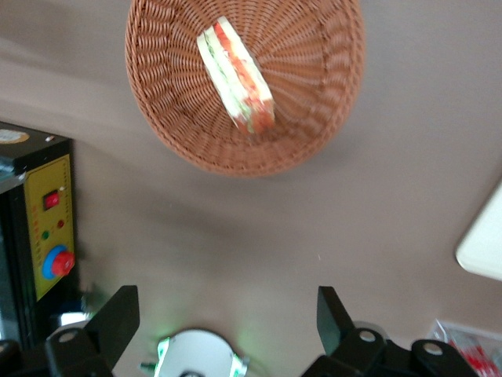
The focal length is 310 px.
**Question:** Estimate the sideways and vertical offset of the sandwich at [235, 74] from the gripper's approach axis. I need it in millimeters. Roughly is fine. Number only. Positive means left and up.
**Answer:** 6, 151

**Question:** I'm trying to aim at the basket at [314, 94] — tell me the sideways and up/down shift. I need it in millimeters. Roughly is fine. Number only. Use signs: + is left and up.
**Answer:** -97, 142

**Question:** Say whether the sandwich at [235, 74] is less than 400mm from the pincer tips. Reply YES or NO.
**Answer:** YES

